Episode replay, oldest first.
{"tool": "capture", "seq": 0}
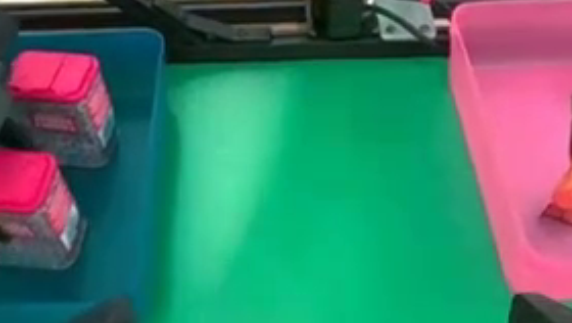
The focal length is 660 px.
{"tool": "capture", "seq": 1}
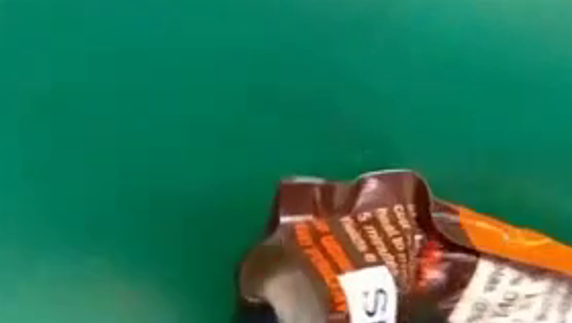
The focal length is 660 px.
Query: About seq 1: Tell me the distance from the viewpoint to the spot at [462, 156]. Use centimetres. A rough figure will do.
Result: 10 centimetres
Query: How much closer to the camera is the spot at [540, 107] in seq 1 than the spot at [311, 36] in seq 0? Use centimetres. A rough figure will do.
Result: 53 centimetres
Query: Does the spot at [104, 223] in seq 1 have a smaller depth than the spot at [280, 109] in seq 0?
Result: Yes
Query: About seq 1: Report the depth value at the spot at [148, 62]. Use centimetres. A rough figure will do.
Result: 9 centimetres
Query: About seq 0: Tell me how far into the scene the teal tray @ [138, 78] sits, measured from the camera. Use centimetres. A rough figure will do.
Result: 58 centimetres
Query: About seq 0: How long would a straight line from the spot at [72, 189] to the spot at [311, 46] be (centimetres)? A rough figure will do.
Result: 25 centimetres
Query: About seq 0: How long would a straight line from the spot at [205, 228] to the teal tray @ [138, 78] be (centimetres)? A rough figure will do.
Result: 15 centimetres
